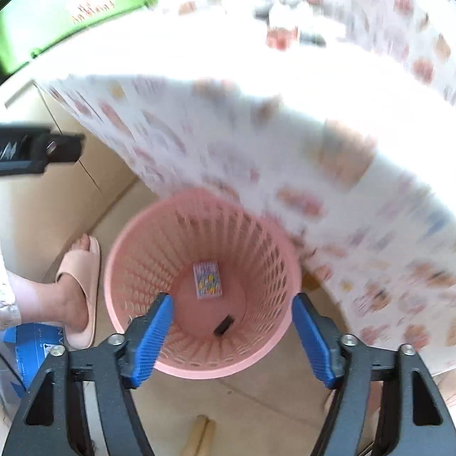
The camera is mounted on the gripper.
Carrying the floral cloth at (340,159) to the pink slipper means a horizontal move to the left in the frame.
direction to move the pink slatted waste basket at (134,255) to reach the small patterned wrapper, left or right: right
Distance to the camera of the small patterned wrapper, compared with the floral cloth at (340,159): farther.
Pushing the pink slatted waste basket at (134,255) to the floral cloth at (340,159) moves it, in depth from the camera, closer
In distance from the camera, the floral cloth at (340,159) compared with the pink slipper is closer.
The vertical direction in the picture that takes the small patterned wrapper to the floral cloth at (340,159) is up.
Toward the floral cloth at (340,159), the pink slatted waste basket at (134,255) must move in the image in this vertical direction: up.
